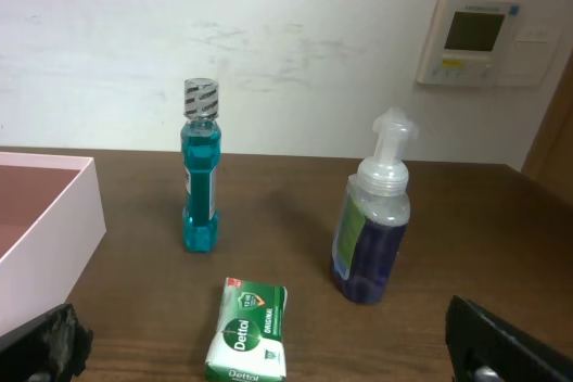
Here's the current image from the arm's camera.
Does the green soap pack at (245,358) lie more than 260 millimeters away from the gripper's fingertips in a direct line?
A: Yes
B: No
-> B
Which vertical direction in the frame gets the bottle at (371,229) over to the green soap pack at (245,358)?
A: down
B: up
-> A
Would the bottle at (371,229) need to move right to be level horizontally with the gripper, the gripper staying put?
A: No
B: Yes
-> A
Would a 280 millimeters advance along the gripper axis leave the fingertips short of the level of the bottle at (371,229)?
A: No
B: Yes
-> A
